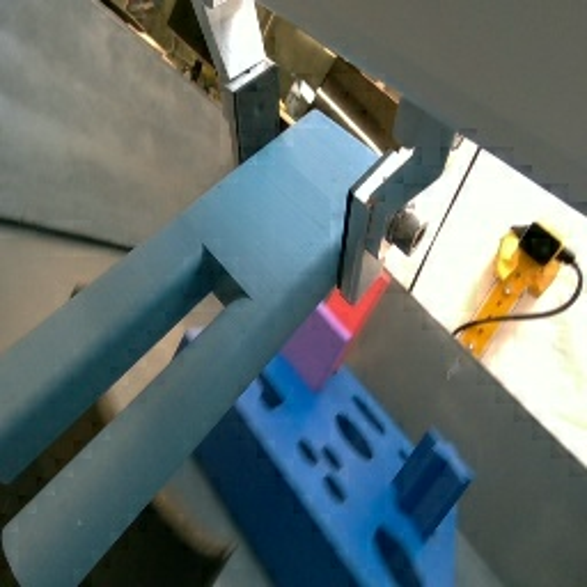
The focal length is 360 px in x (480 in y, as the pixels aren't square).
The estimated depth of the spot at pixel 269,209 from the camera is 0.122 meters.
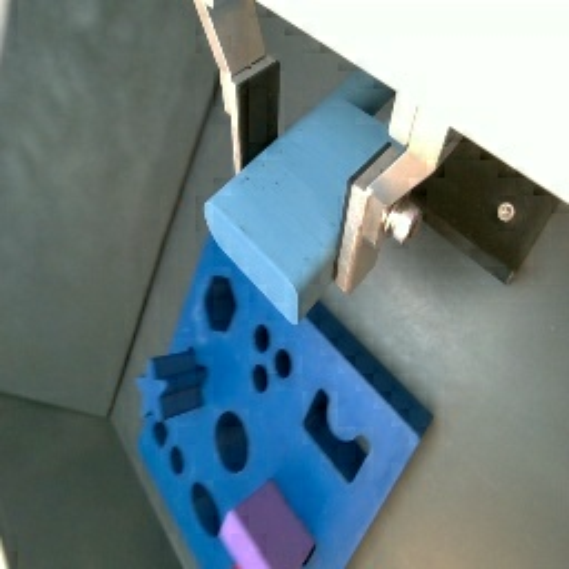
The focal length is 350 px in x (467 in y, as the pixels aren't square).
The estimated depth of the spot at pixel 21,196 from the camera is 0.404 meters.
